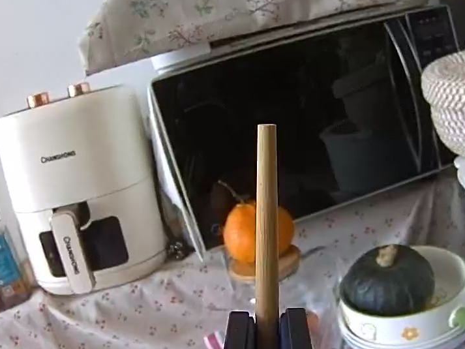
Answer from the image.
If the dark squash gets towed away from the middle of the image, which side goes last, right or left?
left

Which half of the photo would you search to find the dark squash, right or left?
right

